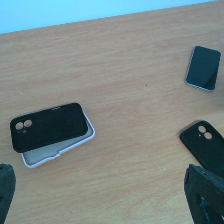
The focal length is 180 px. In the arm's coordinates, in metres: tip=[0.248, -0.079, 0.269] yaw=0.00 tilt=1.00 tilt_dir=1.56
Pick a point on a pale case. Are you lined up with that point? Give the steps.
Pale case: pixel (69, 148)
Spot straight below the gripper: (96, 208)
Error right in the image ≈ -0.056 m
Error up in the image ≈ 0.105 m
Image right, in the arm's axes = (cos(yaw), sin(yaw)) = (cos(0.00), sin(0.00)) = (1.000, 0.000)
Image up, in the arm's axes = (-sin(yaw), cos(yaw)) = (0.000, 1.000)
Move = error right · image right + error up · image up = -0.056 · (1.000, 0.000) + 0.105 · (0.000, 1.000) = (-0.056, 0.105) m
New position = tip + move = (0.248, -0.079) + (-0.056, 0.105) = (0.192, 0.026) m
Distance to move = √((-0.056)² + 0.105²) = 0.119 m
Lined up (within 0.02 m)? 0.119 ≥ 0.02, so no
